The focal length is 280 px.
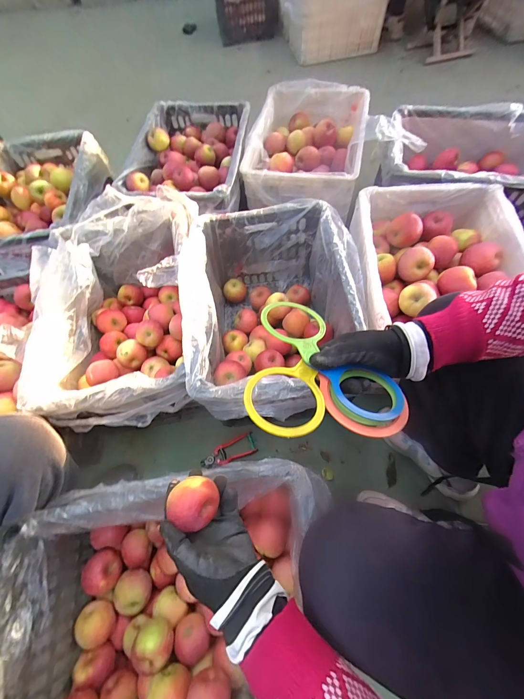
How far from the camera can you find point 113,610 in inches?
21.35

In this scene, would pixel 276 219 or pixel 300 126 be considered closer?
pixel 276 219

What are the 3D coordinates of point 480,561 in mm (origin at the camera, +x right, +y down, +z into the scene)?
(258, 251, 333)

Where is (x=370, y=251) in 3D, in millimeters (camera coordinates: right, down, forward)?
(243, -221, 633)

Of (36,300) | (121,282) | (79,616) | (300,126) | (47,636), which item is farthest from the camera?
(300,126)

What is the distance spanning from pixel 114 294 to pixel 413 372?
0.890 m

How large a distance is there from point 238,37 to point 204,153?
4.422 feet

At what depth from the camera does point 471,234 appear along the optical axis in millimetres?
716

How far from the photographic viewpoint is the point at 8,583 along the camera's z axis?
16.87 inches

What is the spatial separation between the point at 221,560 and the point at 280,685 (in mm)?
112

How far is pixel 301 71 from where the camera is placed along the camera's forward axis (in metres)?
1.573

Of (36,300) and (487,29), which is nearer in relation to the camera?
(36,300)

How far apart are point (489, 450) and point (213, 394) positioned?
1.469ft

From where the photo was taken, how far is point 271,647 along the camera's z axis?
28.0 cm

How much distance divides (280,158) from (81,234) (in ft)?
1.941

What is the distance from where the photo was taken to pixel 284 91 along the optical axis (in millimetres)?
951

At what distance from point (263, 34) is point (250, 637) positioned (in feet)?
7.952

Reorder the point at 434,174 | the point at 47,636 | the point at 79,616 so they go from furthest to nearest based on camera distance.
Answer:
the point at 434,174 > the point at 79,616 > the point at 47,636

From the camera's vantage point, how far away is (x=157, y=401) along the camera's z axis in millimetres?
588

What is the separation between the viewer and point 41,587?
46.6 centimetres

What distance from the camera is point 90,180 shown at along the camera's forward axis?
88.5 centimetres

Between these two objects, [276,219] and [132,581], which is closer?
[132,581]

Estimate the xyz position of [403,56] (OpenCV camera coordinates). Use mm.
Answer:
(755, -1568, 1507)
